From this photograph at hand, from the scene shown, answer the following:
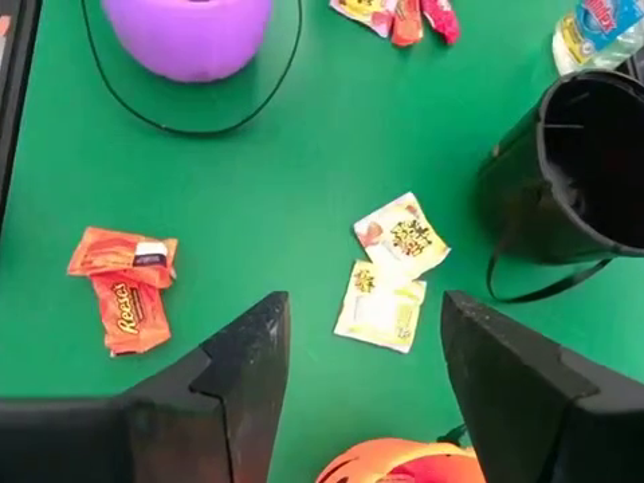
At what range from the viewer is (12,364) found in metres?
0.350

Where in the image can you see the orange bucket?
(397, 460)

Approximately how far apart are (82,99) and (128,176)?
0.300 feet

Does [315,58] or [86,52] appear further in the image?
[315,58]

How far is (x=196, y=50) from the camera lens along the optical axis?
378 millimetres

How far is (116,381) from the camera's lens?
14.30 inches

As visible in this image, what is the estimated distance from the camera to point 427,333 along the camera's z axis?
17.04 inches

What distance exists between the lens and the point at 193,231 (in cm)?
41.1

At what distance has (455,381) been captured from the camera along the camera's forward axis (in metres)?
0.102

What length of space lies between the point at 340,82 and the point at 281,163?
125mm

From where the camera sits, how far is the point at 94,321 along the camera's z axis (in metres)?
0.372

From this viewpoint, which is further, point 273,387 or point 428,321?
point 428,321

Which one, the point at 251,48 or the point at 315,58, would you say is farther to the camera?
the point at 315,58

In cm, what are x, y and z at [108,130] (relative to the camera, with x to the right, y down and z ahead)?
(-20.7, -10.7, 41.9)

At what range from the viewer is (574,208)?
504 millimetres

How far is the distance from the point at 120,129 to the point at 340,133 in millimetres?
223

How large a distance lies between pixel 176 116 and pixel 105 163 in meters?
0.083

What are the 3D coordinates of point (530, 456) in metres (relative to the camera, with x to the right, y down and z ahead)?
(0.034, 0.035, 0.070)
